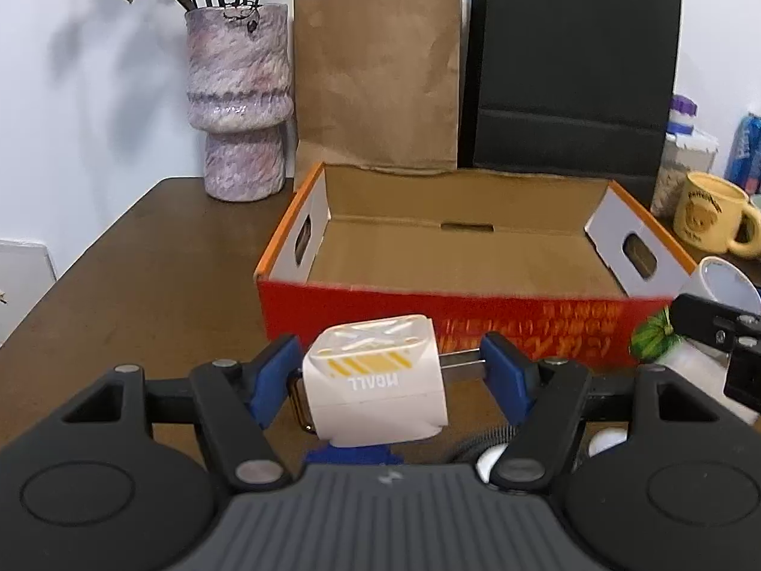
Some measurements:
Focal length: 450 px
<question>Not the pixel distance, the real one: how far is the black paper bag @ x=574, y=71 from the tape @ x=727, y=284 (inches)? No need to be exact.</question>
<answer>~14 in</answer>
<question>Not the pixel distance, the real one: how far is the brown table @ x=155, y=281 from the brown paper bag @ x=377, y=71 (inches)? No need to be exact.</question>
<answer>~14 in</answer>
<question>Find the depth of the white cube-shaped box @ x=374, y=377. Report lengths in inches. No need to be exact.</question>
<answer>~5 in</answer>
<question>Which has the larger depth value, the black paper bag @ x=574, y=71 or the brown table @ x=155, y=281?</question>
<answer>the black paper bag</answer>
